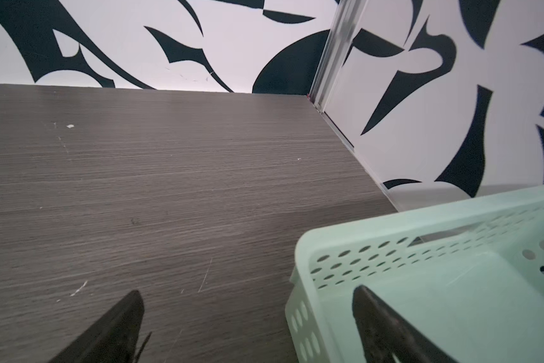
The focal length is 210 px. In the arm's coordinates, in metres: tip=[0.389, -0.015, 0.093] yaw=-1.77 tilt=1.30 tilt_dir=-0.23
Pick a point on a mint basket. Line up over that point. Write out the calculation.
Mint basket: pixel (420, 233)
Where the gripper would land: (236, 343)
Gap right in the image ≈ 0.125 m
Gap up in the image ≈ 0.049 m
Image right, in the arm's axes = (cos(yaw), sin(yaw)) = (cos(-1.77), sin(-1.77)) = (-0.198, -0.980)
Image up, in the arm's axes = (-sin(yaw), cos(yaw)) = (0.980, -0.198)
Move = gap right · image right + gap up · image up = 0.125 · (-0.198, -0.980) + 0.049 · (0.980, -0.198) = (0.023, -0.132) m
New position = tip + move = (0.389, -0.015) + (0.023, -0.132) = (0.412, -0.147) m
Length of the move = √(0.023² + (-0.132)²) = 0.134 m
Lined up to begin with (within 0.02 m)? 0.134 ≥ 0.02, so no
